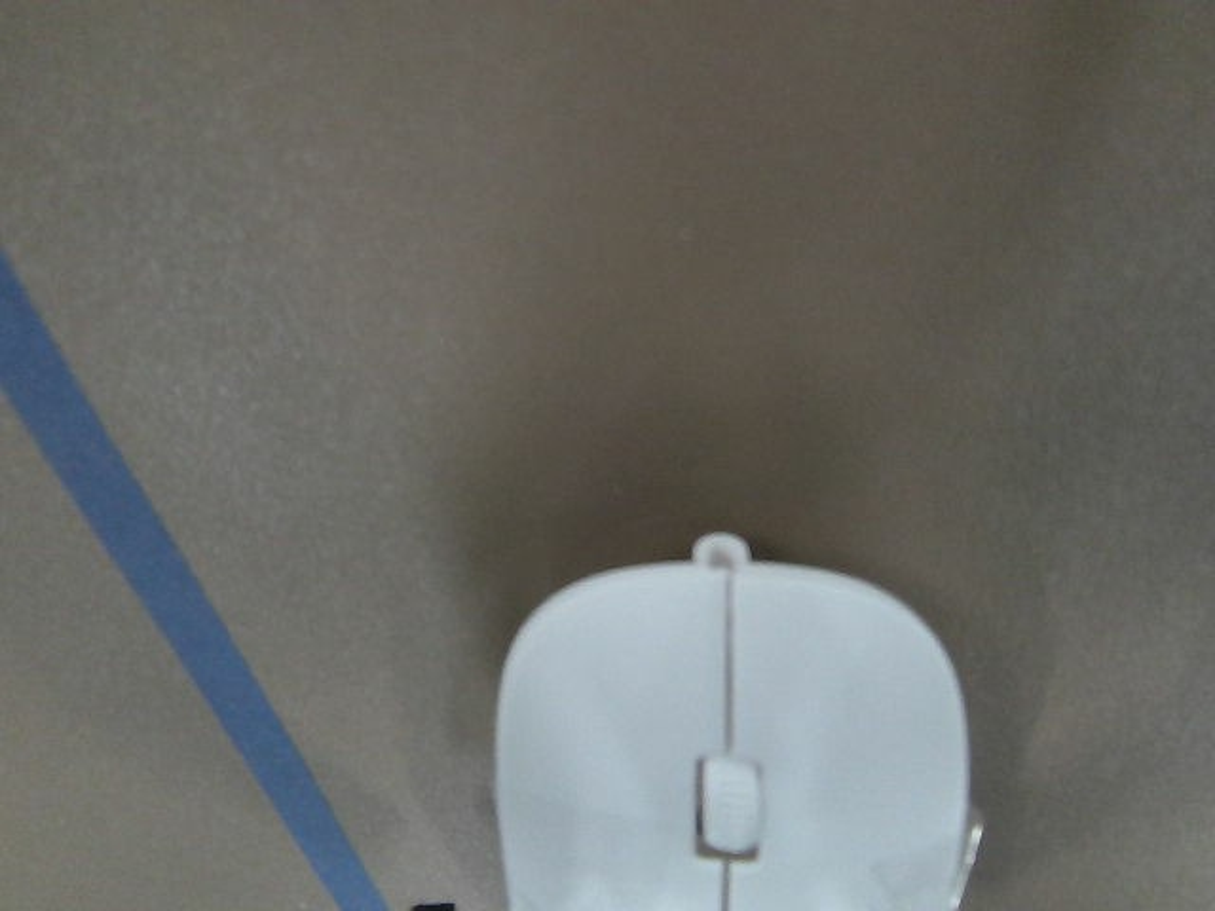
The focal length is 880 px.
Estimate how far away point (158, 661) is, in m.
0.13
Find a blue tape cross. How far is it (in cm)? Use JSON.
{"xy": [40, 384], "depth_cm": 10.3}
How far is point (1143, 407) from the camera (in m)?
0.09
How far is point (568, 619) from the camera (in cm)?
10.6
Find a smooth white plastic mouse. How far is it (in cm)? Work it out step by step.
Pixel: (731, 731)
Edges: (498, 723), (965, 723)
Apparent size = 965 − 498 = 467 px
Physical size ≈ 5.7 cm
Distance = focal length × physical size ÷ apparent size = 880 × 5.7 ÷ 467 = 10.7 cm
